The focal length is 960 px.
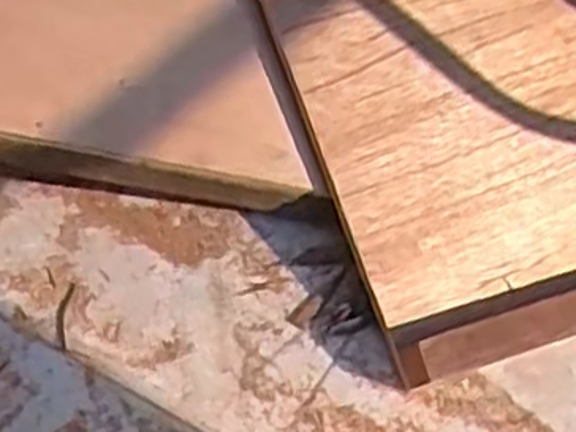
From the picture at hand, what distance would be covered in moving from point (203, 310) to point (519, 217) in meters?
0.28

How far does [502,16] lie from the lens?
2.870 ft

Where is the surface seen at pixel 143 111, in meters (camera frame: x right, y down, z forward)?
(-0.124, -0.089, 0.829)

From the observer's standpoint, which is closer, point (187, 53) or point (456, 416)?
point (456, 416)

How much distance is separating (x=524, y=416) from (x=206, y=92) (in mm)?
375

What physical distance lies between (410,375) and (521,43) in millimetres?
329

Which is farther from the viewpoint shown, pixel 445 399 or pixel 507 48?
pixel 507 48

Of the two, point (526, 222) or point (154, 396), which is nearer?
point (154, 396)

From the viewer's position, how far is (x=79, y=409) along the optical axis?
28.34 inches

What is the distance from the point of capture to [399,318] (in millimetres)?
763

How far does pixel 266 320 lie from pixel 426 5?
31.1cm

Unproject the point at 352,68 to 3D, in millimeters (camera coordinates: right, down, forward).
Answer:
(53, -122, 813)

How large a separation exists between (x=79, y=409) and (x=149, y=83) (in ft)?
0.91

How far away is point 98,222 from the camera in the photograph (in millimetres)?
835

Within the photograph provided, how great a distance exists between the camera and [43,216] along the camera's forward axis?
2.732 feet

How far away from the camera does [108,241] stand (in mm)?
824

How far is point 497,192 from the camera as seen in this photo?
818mm

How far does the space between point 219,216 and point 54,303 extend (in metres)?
0.16

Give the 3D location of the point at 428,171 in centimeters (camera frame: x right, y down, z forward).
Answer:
(11.6, -3.6, 80.8)

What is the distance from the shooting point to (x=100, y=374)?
739mm

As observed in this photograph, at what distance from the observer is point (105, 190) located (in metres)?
0.84
